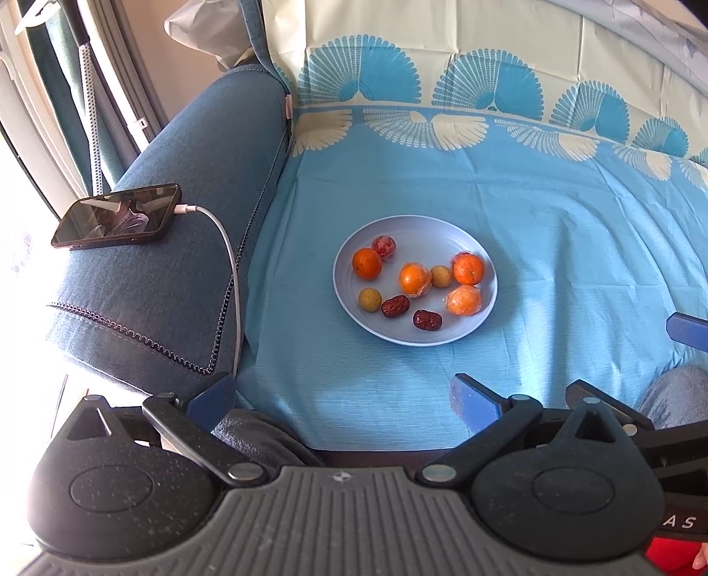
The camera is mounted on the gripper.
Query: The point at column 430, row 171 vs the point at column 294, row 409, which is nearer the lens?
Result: the point at column 294, row 409
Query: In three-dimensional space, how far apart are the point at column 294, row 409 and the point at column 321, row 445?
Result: roughly 4.5 cm
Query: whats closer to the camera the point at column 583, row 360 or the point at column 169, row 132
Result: the point at column 583, row 360
